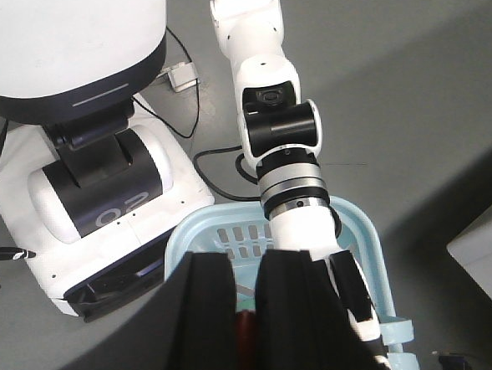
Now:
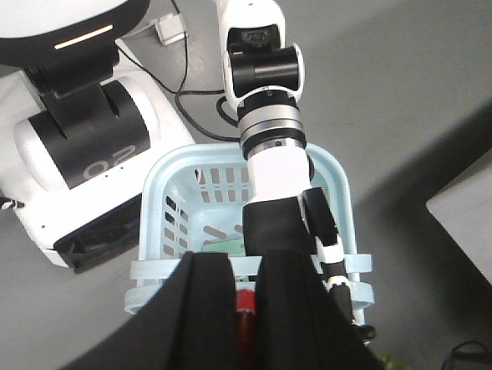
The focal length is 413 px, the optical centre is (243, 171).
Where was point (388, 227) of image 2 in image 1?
[406, 271]
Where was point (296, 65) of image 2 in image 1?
[312, 121]
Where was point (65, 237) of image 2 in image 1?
[76, 286]
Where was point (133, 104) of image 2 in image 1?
[146, 151]
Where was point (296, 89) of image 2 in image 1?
[314, 144]
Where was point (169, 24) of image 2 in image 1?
[182, 72]
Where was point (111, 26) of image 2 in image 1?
[127, 84]
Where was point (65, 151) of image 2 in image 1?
[78, 200]
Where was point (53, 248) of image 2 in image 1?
[63, 297]
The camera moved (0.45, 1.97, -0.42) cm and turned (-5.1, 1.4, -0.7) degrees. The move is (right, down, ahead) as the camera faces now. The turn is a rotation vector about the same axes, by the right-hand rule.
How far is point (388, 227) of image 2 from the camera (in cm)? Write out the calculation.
Same point in image 1: (406, 271)
Lens distortion: small
Without the rotation = (406, 271) rotated by (5.1, -1.4, 0.7) degrees = (391, 234)
Shift in y = 234 - 227 = 7 px, too small to triangulate
Depth ≈ 134.8 cm
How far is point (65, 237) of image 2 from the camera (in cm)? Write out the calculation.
Same point in image 1: (76, 286)
Lens distortion: small
Without the rotation = (76, 286) rotated by (5.1, -1.4, 0.7) degrees = (67, 246)
Shift in y = 246 - 237 = 9 px, too small to triangulate
Depth ≈ 91.3 cm
